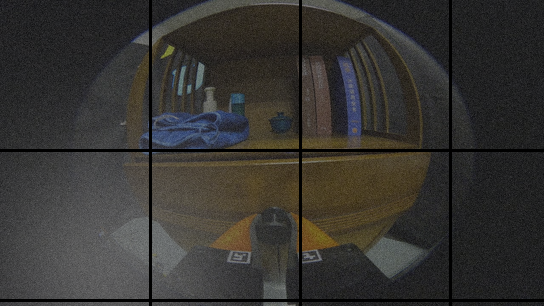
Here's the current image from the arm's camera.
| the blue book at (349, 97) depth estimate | 11.2 in |
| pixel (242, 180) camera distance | 5.5 in |
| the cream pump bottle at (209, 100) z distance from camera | 13.5 in |
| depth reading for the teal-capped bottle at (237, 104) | 13.5 in |
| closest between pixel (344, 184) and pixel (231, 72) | pixel (344, 184) |
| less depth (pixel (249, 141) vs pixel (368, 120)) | pixel (249, 141) |
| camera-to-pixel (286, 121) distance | 14.6 in |
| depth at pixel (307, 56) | 10.9 in |
